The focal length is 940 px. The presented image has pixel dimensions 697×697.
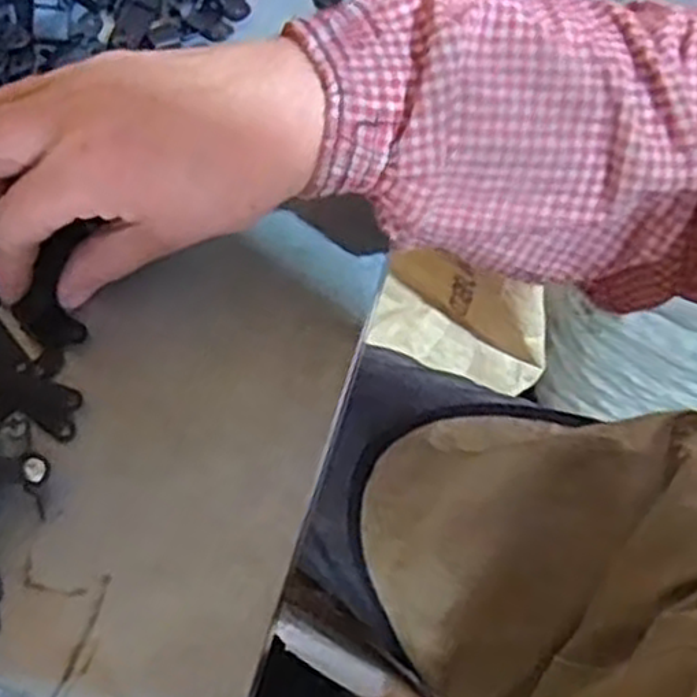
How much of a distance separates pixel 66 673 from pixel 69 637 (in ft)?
0.04

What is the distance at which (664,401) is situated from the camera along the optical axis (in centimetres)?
109.4

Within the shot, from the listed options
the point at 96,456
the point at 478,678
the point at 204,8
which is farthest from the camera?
the point at 478,678

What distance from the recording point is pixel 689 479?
488 mm

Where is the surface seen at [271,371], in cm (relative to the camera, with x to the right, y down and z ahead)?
(-3.0, 0.9, 35.9)

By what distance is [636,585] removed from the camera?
47.5cm

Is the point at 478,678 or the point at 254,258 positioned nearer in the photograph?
the point at 254,258

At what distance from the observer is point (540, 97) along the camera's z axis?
0.32 meters

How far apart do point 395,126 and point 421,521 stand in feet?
0.90

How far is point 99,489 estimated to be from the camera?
0.34m

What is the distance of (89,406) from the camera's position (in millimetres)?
351

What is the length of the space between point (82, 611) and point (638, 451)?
310mm

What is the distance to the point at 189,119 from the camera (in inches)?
11.82

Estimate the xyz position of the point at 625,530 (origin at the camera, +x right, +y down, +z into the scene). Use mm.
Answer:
(142, 94, 499)

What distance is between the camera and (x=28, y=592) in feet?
1.07

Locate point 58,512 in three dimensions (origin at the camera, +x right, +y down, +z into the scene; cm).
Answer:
(-10.5, 5.9, 33.6)

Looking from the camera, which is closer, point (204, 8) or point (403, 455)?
point (204, 8)

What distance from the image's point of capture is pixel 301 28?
1.042 feet

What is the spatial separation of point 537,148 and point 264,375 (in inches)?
5.08

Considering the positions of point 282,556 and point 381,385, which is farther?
point 381,385

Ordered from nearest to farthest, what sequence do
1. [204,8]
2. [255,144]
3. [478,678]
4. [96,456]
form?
[255,144] < [96,456] < [204,8] < [478,678]

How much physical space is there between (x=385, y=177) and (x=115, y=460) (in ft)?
0.46

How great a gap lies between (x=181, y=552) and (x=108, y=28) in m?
0.24
